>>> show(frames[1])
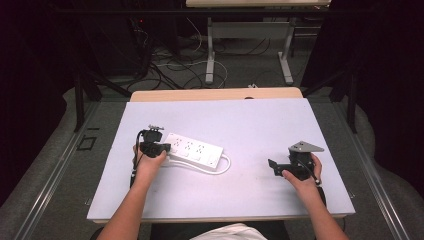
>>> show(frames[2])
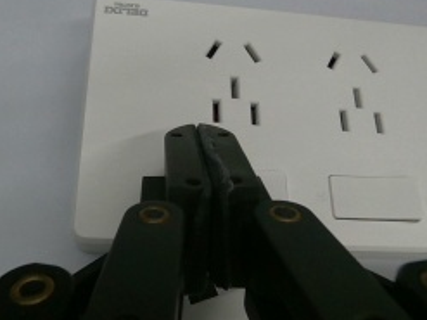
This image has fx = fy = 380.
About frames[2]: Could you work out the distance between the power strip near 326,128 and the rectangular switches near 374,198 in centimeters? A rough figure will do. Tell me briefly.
Roughly 3 centimeters in a straight line.
